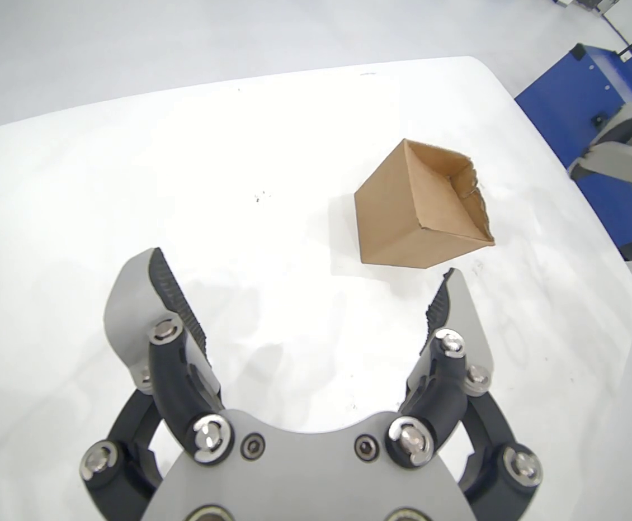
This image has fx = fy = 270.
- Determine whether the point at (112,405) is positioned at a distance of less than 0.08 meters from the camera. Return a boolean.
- False
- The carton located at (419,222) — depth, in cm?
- About 19.6 centimeters from the camera.
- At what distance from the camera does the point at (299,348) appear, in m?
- Depth: 0.211 meters.
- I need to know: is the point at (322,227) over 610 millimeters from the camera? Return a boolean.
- False
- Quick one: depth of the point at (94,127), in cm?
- I'd estimate 20.6 centimeters.
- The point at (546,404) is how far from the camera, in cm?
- Estimated at 29.2 centimeters.
